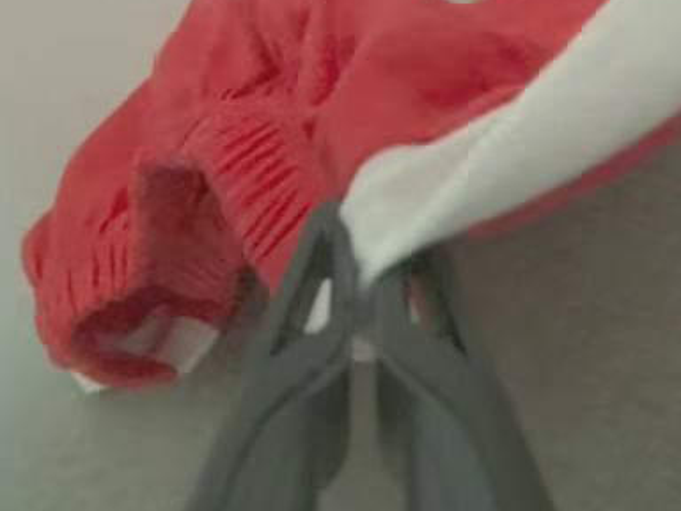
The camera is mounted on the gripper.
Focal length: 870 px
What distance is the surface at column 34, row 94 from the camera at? Approx. 32 cm.
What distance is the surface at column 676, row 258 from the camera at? Approx. 19 cm.
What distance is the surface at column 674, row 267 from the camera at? Approx. 19 cm.
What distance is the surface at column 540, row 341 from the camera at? Approx. 19 cm.
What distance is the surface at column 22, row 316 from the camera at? Approx. 36 cm.
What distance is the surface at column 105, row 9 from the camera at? Approx. 32 cm.
